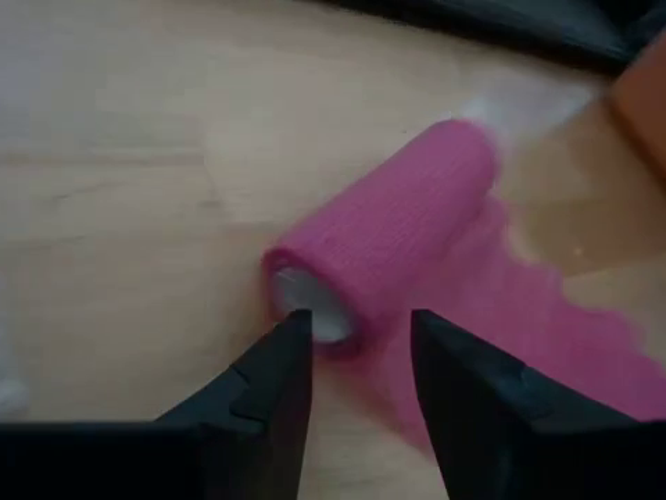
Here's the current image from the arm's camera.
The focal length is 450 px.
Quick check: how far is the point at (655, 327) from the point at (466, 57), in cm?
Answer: ~20.3 cm
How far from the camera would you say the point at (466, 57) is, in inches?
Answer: Approximately 12.2 in.
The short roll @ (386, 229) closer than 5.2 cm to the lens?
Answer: Nope.
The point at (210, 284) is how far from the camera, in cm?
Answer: 12.8 cm.
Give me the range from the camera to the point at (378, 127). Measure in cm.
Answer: Around 21.4 cm.
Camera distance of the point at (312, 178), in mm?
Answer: 173 mm or so.
